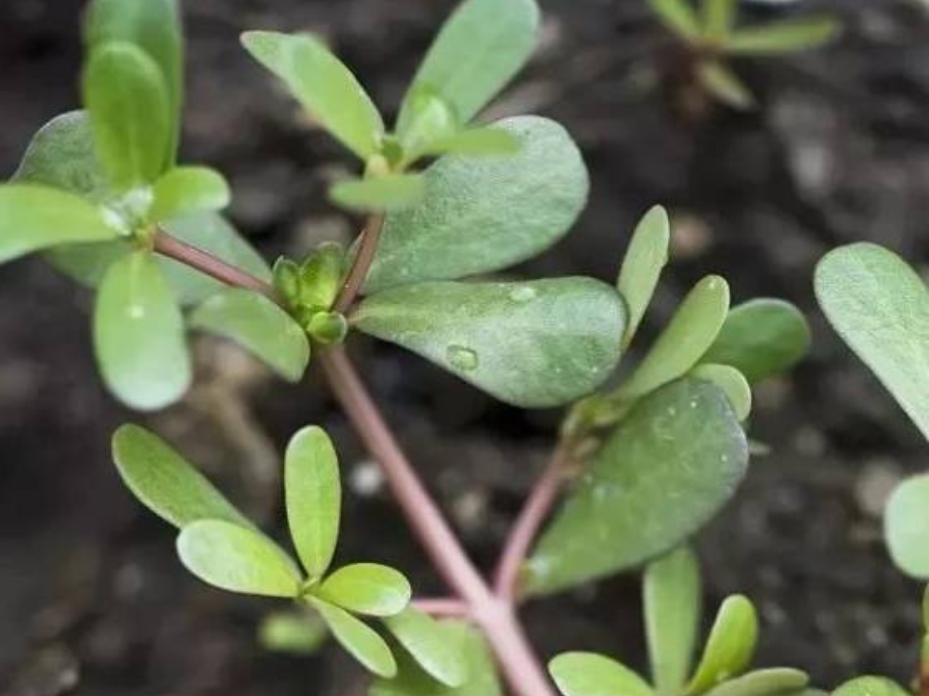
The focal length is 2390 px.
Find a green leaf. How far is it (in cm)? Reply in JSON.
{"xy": [506, 333], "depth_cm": 18.9}
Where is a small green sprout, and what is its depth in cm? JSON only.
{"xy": [723, 32], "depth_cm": 25.8}
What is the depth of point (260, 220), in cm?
26.6
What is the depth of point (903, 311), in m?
0.185
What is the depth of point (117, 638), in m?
0.262
